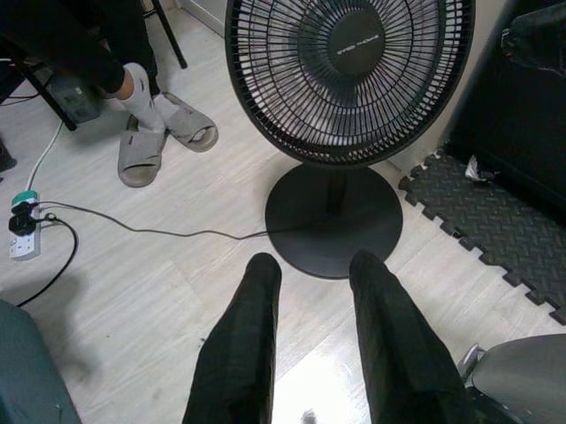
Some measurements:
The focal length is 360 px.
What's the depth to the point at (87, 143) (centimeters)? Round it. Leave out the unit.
102
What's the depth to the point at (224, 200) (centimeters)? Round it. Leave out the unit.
91
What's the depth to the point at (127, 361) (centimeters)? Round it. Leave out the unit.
74
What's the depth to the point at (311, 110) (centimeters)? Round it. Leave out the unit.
51
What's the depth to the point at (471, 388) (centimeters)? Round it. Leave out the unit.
42
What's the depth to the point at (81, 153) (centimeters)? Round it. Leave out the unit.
100
